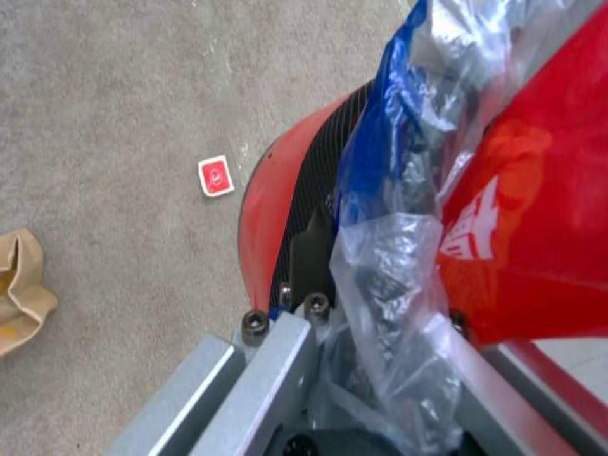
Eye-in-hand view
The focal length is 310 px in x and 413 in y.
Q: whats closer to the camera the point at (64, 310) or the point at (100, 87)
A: the point at (64, 310)
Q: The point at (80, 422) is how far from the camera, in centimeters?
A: 38.6 centimeters
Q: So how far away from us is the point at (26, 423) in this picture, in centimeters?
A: 36.3 centimeters
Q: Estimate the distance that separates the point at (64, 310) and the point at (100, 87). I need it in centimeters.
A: 24.7 centimeters
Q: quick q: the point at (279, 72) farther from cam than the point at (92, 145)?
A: yes
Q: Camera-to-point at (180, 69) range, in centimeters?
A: 51.9 centimeters
